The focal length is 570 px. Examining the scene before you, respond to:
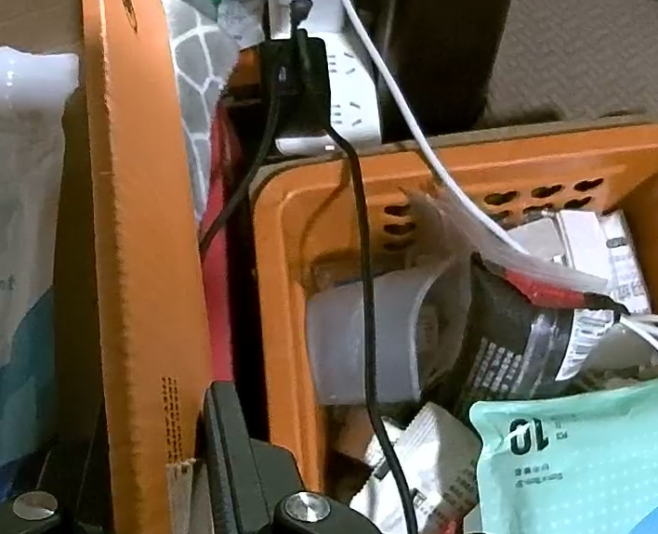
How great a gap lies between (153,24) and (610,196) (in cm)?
25.6

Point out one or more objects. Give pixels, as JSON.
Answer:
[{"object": "cardboard box", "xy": [130, 153]}]

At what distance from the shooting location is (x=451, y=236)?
0.812 feet

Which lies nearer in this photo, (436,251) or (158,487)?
(158,487)

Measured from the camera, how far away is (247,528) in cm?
7.7

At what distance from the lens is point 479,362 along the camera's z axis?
0.226 m

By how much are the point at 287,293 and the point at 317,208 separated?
0.042m

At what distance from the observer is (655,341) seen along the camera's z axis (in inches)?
9.26

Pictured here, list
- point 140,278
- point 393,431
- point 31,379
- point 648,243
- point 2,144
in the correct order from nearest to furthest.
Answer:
point 140,278 < point 31,379 < point 2,144 < point 393,431 < point 648,243

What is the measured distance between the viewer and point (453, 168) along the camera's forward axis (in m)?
0.253

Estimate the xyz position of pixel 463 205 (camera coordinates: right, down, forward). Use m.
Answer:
(0.060, -0.026, 0.247)

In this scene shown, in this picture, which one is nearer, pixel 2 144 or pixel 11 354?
pixel 11 354

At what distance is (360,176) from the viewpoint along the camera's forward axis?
0.248 meters

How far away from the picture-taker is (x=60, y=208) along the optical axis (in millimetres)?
164

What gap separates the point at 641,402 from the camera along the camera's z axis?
0.217 metres

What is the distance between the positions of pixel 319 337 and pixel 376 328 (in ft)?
0.094

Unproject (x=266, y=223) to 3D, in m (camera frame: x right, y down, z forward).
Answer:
(-0.028, -0.019, 0.251)

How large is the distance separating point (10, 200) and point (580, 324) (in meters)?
0.213
